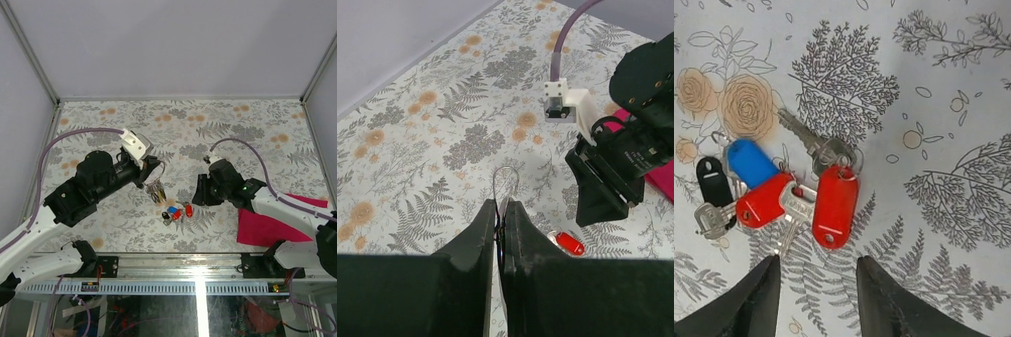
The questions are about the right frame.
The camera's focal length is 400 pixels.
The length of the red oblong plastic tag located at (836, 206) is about 1.9 inches.
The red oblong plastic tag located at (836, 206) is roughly 0.9 inches across.
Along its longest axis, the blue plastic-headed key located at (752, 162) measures 1.2 inches.
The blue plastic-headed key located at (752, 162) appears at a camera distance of 9.1 inches.
